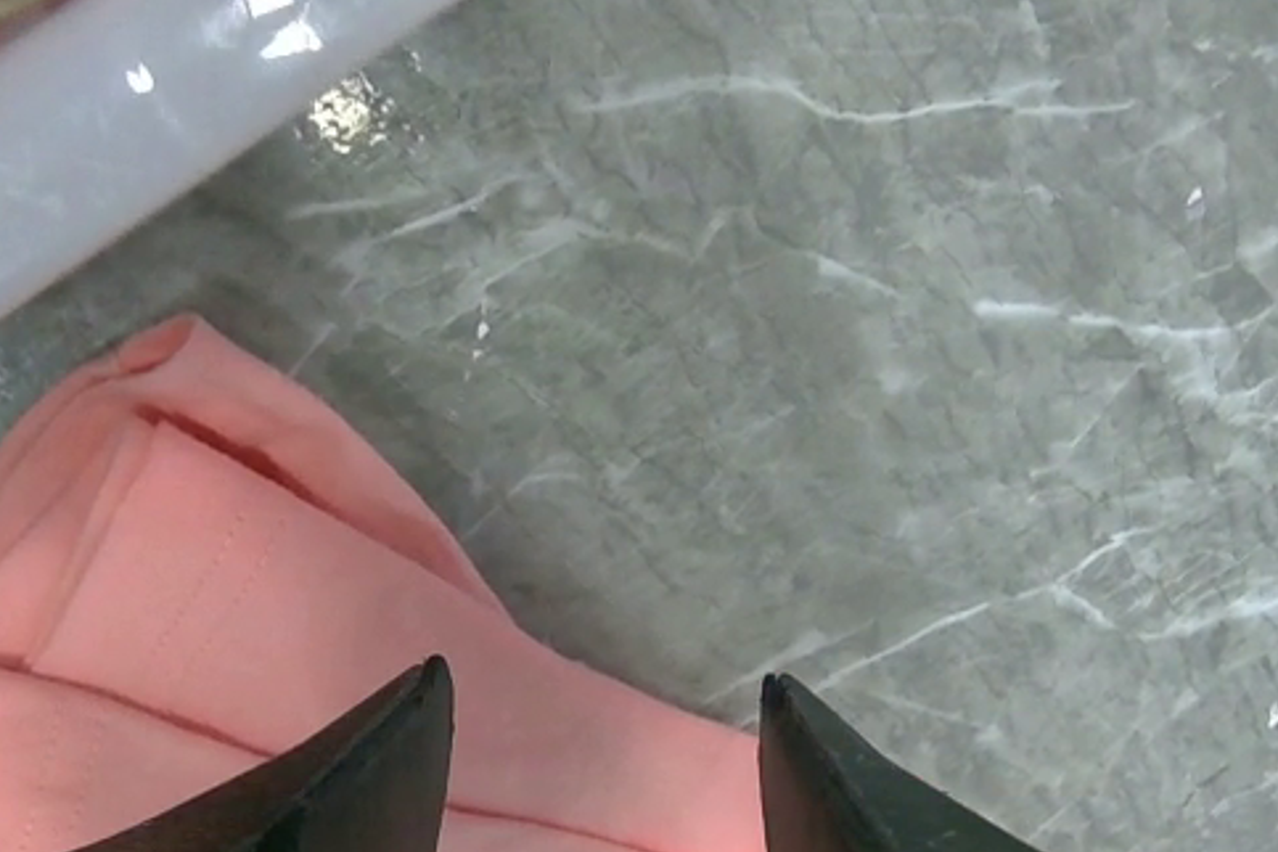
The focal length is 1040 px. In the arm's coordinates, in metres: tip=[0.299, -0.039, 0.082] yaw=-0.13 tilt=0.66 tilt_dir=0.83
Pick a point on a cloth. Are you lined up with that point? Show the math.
Cloth: at (181, 570)
Spot straight below the gripper: (471, 543)
Error right in the image ≈ -0.054 m
Error up in the image ≈ 0.006 m, ignoring height (the point only appears below the landing spot because of the viewpoint)
Image right, in the arm's axes = (cos(yaw), sin(yaw)) = (cos(-0.13), sin(-0.13)) = (0.992, -0.130)
Image up, in the arm's axes = (-sin(yaw), cos(yaw)) = (0.130, 0.992)
Move = error right · image right + error up · image up = -0.054 · (0.992, -0.130) + 0.006 · (0.130, 0.992) = (-0.053, 0.013) m
New position = tip + move = (0.299, -0.039) + (-0.053, 0.013) = (0.246, -0.026) m
Length of the move = √((-0.053)² + 0.013²) = 0.055 m
Lined up (within 0.02 m)? 0.055 ≥ 0.02, so no
